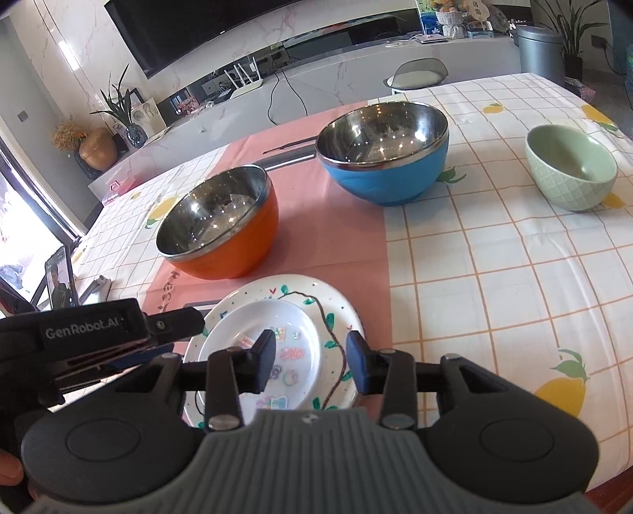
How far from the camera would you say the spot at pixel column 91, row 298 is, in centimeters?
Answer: The depth is 37.5 centimeters.
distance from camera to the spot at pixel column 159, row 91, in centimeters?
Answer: It's roughly 153.1 centimeters from the lens.
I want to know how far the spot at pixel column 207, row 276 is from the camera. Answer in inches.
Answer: 9.8 inches from the camera.
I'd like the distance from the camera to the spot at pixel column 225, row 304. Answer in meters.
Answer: Maybe 0.239 meters.
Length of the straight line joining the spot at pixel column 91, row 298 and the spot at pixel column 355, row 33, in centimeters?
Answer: ~166.5 centimeters
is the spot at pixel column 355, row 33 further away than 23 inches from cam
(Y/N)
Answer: Y
